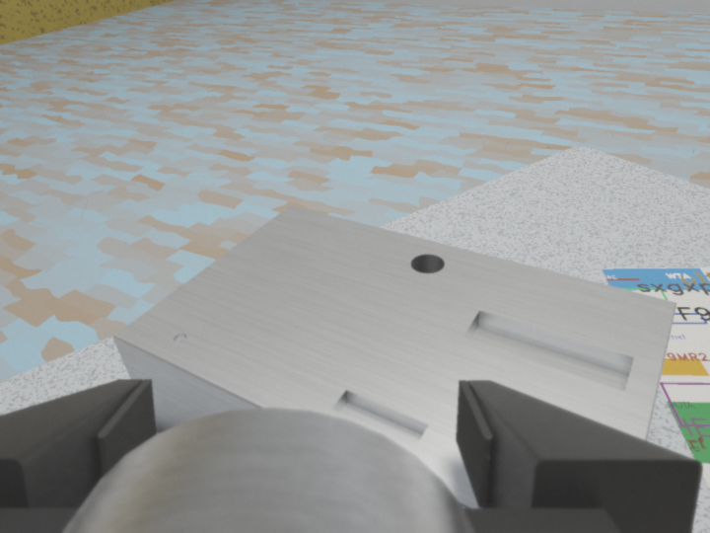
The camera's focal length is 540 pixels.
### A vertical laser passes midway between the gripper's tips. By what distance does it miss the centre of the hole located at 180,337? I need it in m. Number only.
0.07

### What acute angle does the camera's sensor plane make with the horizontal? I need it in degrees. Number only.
55

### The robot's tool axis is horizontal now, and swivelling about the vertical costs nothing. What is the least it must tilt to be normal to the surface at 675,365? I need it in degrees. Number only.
90

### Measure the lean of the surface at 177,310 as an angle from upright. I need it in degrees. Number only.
90

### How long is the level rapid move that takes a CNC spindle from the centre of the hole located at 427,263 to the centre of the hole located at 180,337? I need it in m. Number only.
0.09

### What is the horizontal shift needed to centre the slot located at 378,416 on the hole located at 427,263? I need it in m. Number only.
0.07

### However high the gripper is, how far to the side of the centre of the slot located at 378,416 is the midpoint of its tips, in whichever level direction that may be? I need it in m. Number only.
0.02

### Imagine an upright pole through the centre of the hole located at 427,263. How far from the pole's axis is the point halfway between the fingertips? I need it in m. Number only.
0.09

